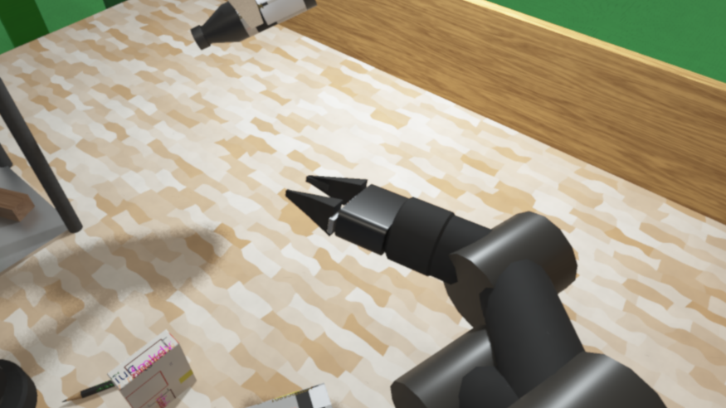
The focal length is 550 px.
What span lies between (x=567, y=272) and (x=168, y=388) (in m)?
0.47

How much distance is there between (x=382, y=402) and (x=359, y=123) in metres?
0.54

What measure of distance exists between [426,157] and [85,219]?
1.886 feet

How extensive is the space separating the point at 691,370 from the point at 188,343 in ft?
2.13

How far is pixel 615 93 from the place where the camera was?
0.86 meters

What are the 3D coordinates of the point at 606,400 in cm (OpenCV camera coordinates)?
(15.5, 12.5, 35.3)

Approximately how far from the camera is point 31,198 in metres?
0.90

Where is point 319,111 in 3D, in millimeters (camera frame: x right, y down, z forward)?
(-84, -180, 1072)

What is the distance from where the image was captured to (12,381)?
2.145ft

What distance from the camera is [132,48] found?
122.7 cm

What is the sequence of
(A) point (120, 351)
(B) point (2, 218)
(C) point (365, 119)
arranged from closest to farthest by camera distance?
(A) point (120, 351) < (B) point (2, 218) < (C) point (365, 119)

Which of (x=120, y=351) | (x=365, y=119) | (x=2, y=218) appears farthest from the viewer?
(x=365, y=119)

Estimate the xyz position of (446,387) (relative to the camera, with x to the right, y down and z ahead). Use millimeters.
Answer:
(68, 150, 449)

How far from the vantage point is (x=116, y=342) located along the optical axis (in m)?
0.73

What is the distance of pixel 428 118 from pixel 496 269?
0.60 metres

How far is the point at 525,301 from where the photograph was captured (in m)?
0.46

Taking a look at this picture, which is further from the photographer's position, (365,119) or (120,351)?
(365,119)

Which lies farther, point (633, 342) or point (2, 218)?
point (2, 218)

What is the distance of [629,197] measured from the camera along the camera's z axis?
0.92m

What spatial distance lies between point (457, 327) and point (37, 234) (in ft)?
2.13

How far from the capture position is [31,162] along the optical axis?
2.457 ft

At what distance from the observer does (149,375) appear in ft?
2.01
